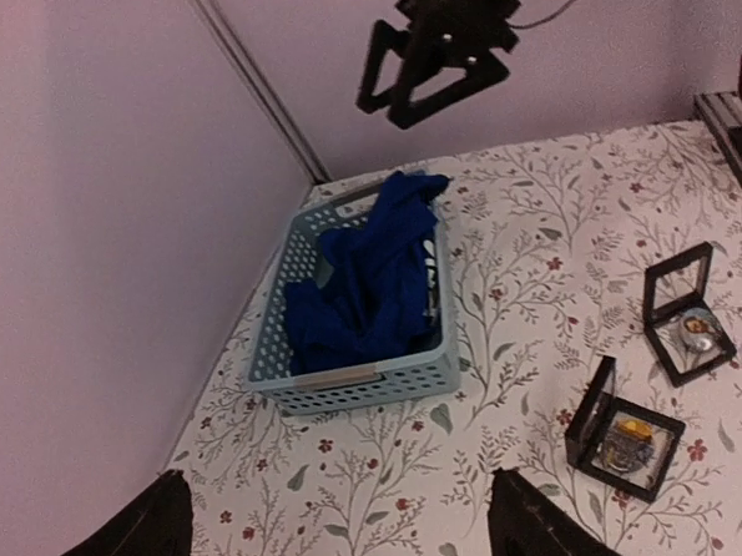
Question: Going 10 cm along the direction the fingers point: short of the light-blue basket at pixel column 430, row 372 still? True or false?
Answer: true

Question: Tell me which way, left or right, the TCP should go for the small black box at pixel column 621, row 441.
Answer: right

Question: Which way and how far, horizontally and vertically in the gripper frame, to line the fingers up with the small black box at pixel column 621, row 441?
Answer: 21.9 cm right, 14.0 cm down

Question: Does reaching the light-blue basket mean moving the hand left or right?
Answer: right

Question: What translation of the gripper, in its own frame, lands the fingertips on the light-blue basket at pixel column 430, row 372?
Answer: 7.9 cm right, 14.1 cm down, 23.0 cm forward

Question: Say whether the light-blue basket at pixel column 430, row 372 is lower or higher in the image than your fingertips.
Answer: higher

